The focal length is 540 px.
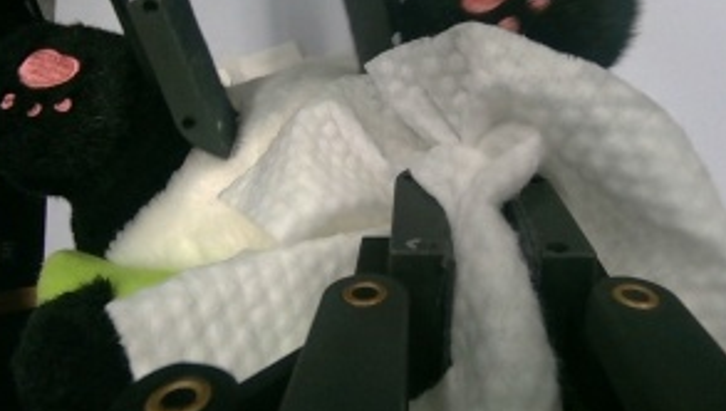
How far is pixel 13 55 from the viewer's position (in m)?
0.129

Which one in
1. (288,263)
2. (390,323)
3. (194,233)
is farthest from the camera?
(194,233)

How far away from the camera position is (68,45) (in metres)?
0.130

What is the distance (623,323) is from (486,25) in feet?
0.168

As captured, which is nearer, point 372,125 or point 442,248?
point 442,248

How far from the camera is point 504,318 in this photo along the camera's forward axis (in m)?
0.075

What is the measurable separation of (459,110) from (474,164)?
10mm

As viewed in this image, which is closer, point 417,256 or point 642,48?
point 417,256

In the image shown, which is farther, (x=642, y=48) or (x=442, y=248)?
(x=642, y=48)

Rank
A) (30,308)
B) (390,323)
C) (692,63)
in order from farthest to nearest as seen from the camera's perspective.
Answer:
(30,308)
(692,63)
(390,323)

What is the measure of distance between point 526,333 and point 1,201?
1.118ft

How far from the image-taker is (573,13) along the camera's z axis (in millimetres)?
92

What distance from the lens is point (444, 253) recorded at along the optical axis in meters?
0.077

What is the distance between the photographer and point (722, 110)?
0.758 feet

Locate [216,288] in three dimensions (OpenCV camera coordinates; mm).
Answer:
(-24, 14, 93)

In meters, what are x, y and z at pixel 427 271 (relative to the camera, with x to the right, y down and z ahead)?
(0.009, 0.009, 0.076)

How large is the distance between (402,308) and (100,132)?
0.091 metres

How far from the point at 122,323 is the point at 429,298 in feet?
0.167

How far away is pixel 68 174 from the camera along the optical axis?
12.7 centimetres

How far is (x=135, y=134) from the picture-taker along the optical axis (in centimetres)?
13.1

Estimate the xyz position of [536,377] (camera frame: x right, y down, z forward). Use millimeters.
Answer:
(23, 23, 71)

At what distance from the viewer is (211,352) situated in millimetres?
90

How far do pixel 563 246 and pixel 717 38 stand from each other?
0.240 metres
